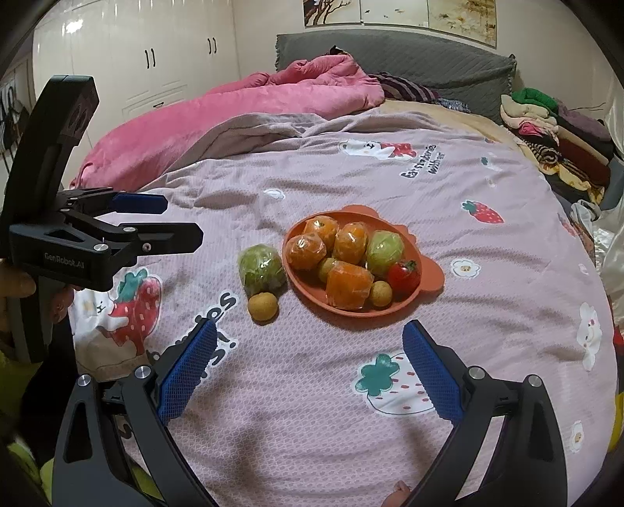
How far away from the viewer does the spot at column 470, row 215 sit?
a. 0.587 meters b. 0.285 meters
b
How far away from the viewer does the spot at column 469, row 161 sit?
a. 0.227 meters b. 0.441 meters
b
How far away from the viewer does the spot at column 450, row 362 sit?
a. 0.187 meters b. 0.073 meters c. 0.117 meters d. 0.046 meters
b
How far away from the viewer does the spot at column 391, row 197 sit?
a. 0.318 meters b. 0.180 meters
a
How far away from the viewer does the spot at column 425, row 94 sit?
a. 1.202 meters b. 4.004 meters c. 2.194 meters d. 0.659 meters
a
How far away from the viewer does the spot at column 153, row 383 sit?
a. 0.044 meters b. 0.063 meters
b
